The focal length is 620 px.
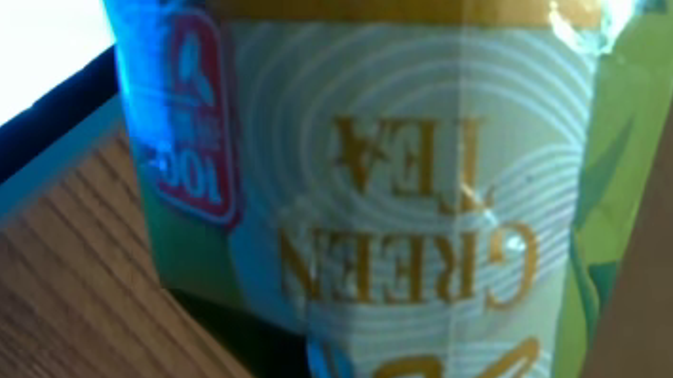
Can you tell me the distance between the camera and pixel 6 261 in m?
0.178

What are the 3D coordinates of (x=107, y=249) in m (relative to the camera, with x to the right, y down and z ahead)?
(-0.071, 0.019, 0.210)

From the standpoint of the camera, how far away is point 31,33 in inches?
7.00

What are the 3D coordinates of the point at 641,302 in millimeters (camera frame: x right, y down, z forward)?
(129, 49, 248)

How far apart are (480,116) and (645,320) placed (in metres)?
0.245

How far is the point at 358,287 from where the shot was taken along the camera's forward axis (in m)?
0.057

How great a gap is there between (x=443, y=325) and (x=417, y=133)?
0.71 inches

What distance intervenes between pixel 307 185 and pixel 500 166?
0.057 feet

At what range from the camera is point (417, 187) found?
0.175 feet

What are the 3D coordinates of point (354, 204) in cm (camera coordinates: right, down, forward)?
(0.2, 0.1, 5.5)

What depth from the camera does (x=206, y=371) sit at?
0.257 meters

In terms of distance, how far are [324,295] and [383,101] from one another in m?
0.019

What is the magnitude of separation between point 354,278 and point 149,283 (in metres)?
0.184

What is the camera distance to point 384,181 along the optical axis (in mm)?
54

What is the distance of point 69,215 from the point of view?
0.642 ft

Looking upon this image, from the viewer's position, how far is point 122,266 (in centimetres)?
21.6

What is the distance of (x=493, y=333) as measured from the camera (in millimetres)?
57
